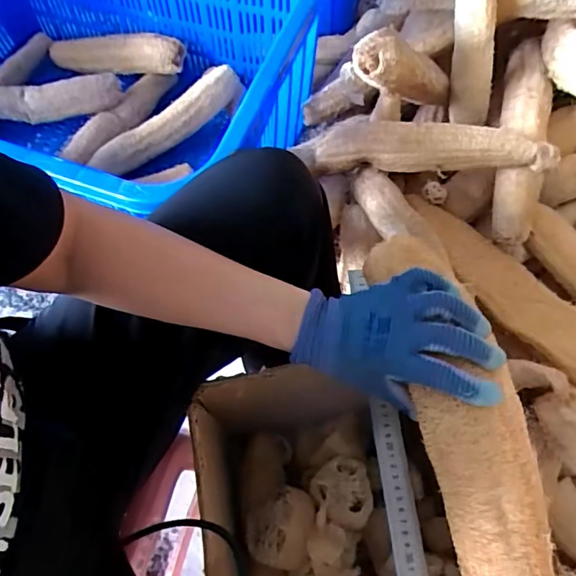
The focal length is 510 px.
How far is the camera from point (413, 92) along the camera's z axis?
83.1 cm

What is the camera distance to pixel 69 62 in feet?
3.57

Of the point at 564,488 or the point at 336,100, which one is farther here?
the point at 336,100

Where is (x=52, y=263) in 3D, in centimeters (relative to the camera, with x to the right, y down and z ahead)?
(-18.0, -1.9, 38.8)

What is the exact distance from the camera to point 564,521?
64.0 cm

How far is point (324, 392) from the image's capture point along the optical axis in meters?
0.64

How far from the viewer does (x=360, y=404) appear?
740 mm

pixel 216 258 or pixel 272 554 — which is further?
pixel 272 554

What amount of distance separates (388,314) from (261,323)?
0.10 metres

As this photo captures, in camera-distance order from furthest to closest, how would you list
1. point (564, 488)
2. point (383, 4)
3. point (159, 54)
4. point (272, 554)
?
point (159, 54) > point (383, 4) > point (564, 488) > point (272, 554)

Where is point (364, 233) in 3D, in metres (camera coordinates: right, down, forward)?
(0.122, -0.086, 0.808)

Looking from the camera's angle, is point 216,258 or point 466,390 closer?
point 466,390

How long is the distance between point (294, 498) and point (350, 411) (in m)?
0.19

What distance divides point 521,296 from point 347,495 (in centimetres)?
37.1

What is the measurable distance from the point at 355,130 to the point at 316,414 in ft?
1.44

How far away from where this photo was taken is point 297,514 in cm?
58.4

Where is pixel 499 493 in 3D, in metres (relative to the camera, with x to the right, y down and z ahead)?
(0.139, 0.135, 0.333)

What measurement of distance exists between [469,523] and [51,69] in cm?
118.4

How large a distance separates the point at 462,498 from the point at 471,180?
632 millimetres

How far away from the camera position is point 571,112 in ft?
2.89

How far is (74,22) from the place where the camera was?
3.664ft

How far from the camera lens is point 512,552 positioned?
0.32 metres

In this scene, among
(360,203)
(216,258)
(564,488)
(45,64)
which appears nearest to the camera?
(216,258)
